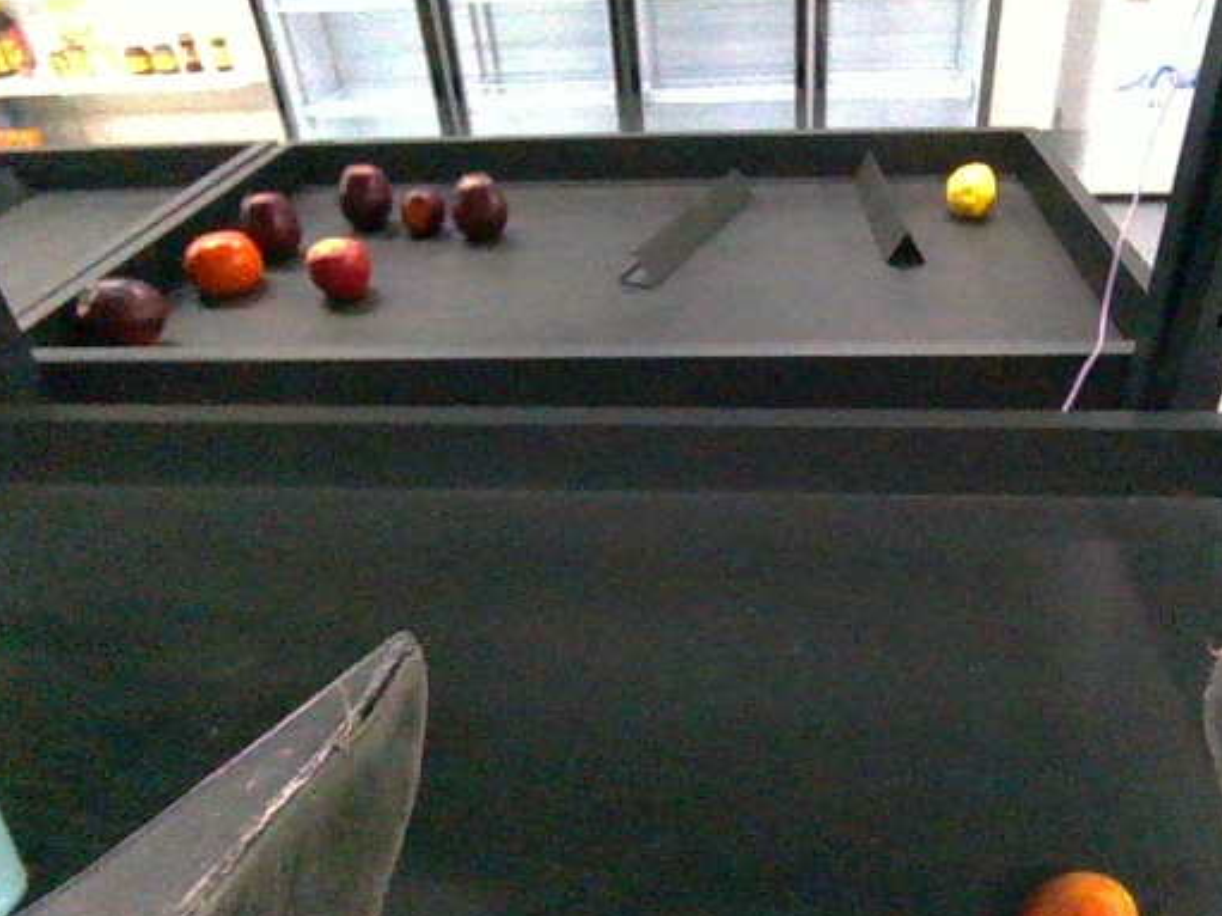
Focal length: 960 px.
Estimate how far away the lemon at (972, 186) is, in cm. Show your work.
Real size: about 8.1 cm
Opposite edges: (972, 161), (972, 221)
Apparent size = 221 - 161 = 60 px
Distance from the camera = focal length * real size / apparent size = 960 * 8.1 / 60 = 129.6 cm
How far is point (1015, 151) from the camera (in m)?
1.411
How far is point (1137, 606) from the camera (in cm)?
67.3
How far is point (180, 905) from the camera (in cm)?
6.3
